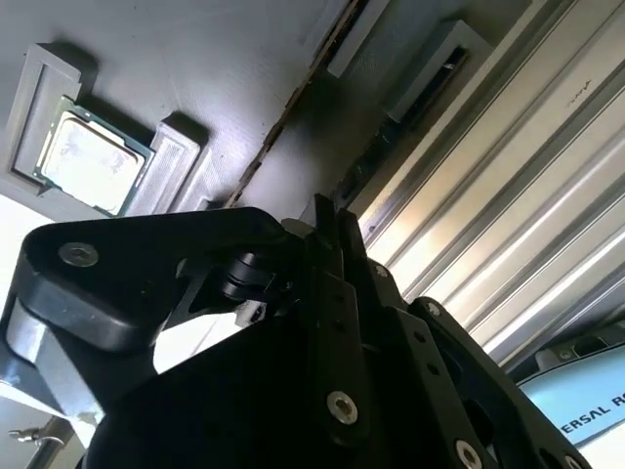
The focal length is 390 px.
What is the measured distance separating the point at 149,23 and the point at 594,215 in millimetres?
206

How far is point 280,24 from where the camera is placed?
0.445 feet

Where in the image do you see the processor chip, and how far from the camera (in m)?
(86, 161), 0.148 m

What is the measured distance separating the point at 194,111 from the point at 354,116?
62 mm

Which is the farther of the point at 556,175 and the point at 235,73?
the point at 556,175

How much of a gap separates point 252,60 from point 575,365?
0.673ft

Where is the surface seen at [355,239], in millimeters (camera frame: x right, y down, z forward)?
(15, 2, 128)

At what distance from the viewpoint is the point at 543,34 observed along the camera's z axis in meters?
0.145

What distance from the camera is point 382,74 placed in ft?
0.474

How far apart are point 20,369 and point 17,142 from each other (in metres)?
0.111

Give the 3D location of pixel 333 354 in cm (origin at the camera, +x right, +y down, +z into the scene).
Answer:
(0.4, 2.3, 7.3)

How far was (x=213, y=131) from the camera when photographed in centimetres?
15.3

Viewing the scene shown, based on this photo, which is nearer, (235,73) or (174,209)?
(235,73)

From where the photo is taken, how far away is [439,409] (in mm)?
69

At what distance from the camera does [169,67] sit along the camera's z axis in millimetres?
143

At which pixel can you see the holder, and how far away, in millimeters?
(168, 166), 152 millimeters

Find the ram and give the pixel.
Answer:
[294, 108]

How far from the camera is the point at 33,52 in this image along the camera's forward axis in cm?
13.2

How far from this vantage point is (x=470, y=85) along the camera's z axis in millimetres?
153
